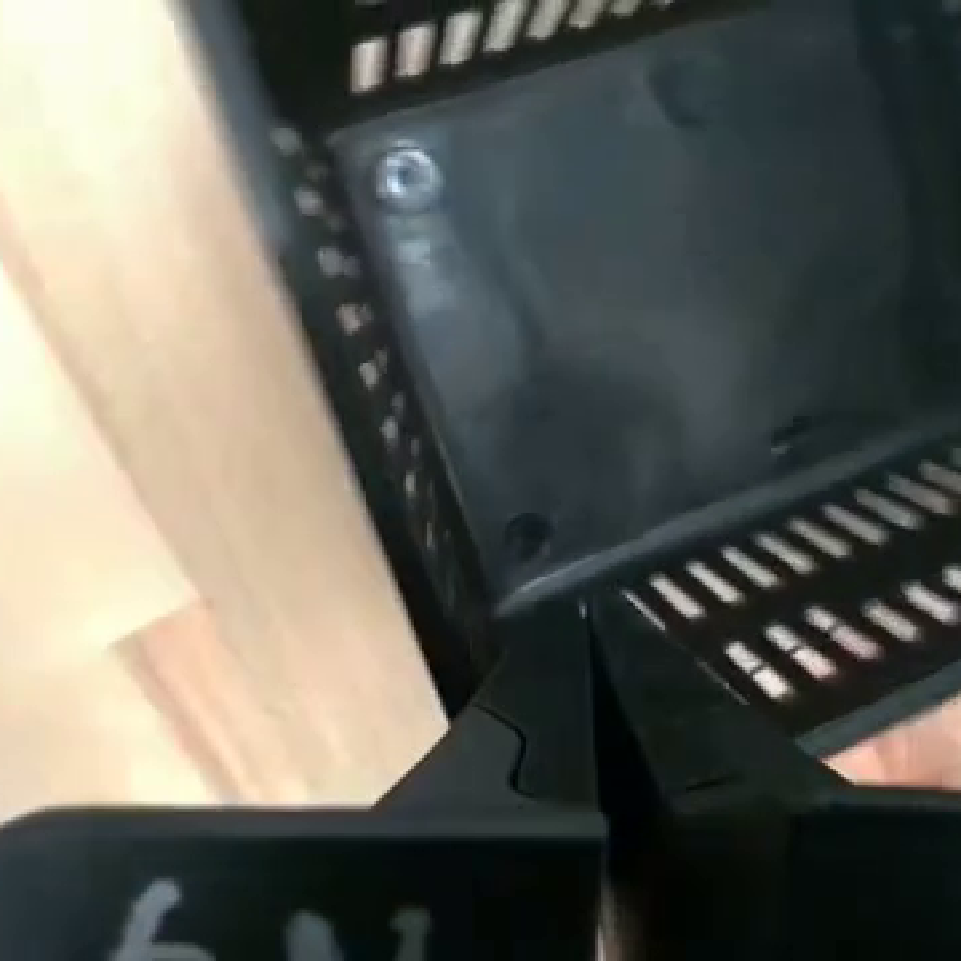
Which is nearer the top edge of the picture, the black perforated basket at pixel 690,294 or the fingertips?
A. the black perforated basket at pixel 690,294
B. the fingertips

A

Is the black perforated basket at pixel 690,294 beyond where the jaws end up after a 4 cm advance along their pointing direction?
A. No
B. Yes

B

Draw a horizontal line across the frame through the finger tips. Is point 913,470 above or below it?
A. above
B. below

A

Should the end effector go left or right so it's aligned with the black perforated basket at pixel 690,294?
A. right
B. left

A

